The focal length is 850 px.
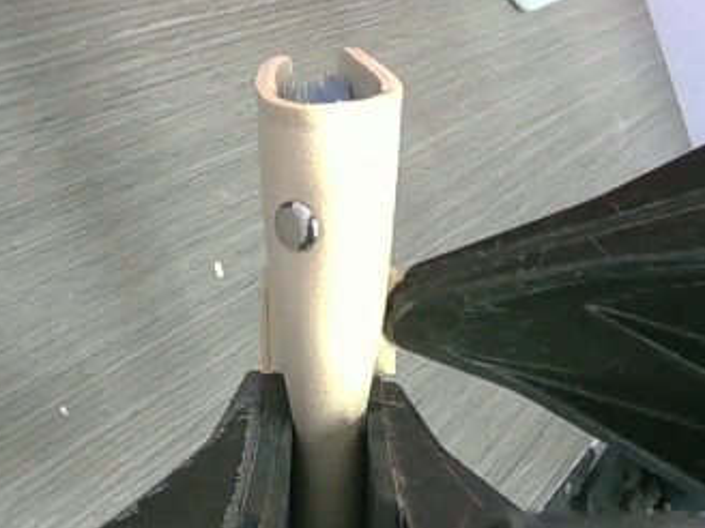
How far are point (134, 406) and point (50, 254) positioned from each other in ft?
0.185

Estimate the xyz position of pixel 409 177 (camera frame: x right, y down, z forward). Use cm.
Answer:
(2.7, -4.2, 41.1)

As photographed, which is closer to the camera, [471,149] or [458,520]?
[458,520]

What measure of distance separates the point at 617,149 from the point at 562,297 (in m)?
0.482

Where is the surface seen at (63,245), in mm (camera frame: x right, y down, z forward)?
(-92, -6, 269)

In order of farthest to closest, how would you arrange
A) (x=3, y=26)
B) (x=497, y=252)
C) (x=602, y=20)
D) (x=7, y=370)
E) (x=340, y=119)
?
(x=602, y=20) > (x=3, y=26) > (x=7, y=370) > (x=497, y=252) > (x=340, y=119)

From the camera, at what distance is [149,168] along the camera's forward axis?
0.300 meters

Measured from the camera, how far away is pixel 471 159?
45.4 cm

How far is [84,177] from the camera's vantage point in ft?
0.916

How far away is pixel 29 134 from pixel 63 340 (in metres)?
0.066

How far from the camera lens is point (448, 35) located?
460 millimetres

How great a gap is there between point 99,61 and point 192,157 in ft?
0.154

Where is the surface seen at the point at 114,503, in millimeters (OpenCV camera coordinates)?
(-76, 76, 265)

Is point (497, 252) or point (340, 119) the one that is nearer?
point (340, 119)

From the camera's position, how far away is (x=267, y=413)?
119mm

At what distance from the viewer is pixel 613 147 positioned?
1.935 feet

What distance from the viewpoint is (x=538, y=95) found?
1.716 ft

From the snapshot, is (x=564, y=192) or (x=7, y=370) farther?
(x=564, y=192)

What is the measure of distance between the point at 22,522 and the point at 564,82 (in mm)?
433

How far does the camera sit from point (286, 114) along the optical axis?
0.346 ft

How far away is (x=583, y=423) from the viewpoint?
160 mm

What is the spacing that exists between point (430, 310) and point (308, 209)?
0.168 ft

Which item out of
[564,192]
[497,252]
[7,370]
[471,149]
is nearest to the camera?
[497,252]
